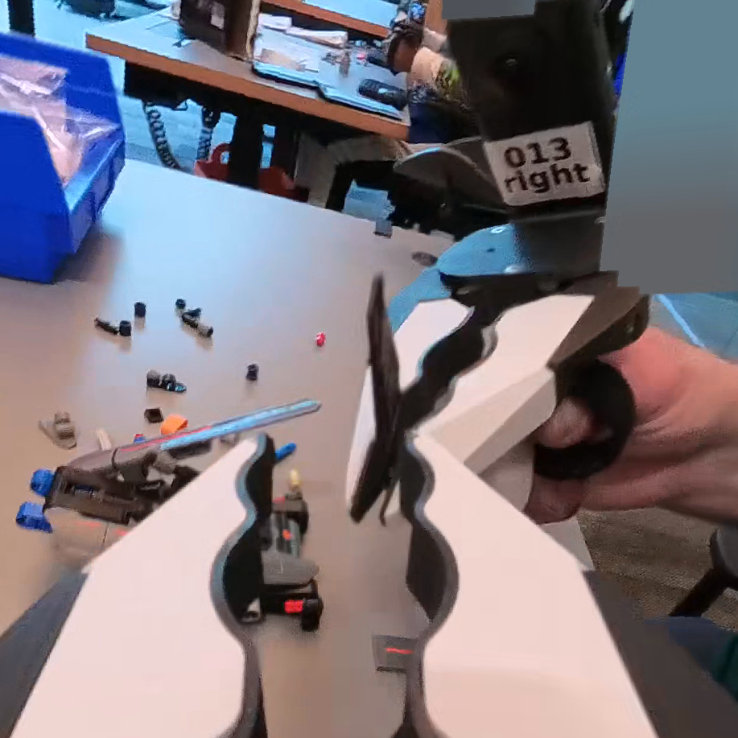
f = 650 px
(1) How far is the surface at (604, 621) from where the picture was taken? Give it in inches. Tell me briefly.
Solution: Measured from the camera, the surface at (604, 621) is 3.2 inches away.
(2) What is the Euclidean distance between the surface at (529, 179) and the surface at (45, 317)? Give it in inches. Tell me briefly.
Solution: The Euclidean distance from the surface at (529, 179) to the surface at (45, 317) measures 11.7 inches.
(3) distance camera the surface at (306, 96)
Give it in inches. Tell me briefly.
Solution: The range from the camera to the surface at (306, 96) is 64.1 inches.
